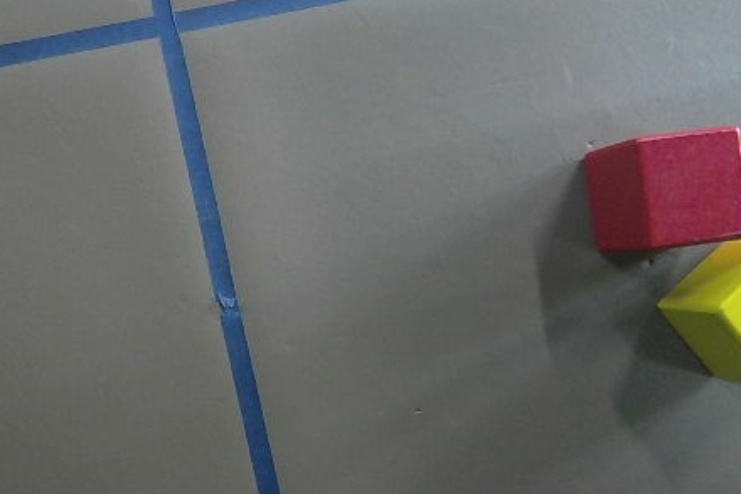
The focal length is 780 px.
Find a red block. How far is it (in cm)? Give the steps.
Position in the image: (671, 189)
Opposite edges: (661, 136), (675, 244)
Size in pixels = √((675 − 661)² + (244 − 136)²) = 109 px
Physical size ≈ 4.7 cm
Distance from the camera = focal length × physical size ÷ size in pixels = 780 × 4.7 ÷ 109 = 33.6 cm
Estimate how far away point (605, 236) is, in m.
0.373
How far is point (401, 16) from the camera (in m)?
0.377
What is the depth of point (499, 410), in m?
0.375
